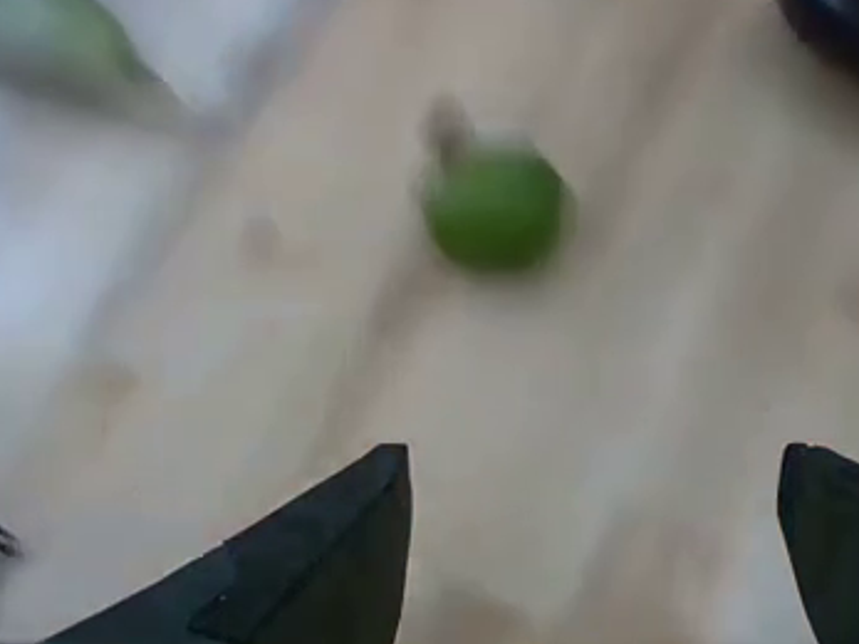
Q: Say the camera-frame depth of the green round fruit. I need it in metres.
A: 0.272m
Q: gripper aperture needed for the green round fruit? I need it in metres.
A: 0.050m
